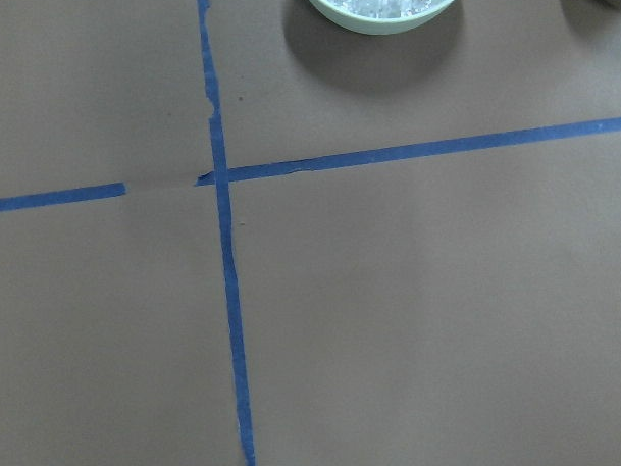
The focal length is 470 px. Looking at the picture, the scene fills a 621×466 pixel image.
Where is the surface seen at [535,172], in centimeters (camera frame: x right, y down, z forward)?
(16.5, -4.4, 34.6)

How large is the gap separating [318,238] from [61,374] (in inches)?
8.28

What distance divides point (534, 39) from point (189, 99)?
0.868 ft

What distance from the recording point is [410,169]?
0.347 metres

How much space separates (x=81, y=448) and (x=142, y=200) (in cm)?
18.2

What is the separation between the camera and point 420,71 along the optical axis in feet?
1.158

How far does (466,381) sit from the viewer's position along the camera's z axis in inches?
13.19

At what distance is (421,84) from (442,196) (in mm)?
86

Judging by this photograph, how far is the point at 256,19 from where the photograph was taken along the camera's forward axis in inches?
14.11

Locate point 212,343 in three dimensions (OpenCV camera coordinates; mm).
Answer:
(-71, 79, 341)

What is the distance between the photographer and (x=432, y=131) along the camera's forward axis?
34.9 cm

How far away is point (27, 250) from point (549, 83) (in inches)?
16.04

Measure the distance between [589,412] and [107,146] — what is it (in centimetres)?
39.9

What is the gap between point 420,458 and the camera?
33.2cm

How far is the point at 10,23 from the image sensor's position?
0.362 m

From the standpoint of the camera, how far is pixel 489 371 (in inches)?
13.20

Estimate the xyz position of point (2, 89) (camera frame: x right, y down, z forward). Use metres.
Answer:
(-0.235, -0.110, 0.358)

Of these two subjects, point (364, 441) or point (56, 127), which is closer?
point (364, 441)

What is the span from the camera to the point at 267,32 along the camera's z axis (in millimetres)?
358
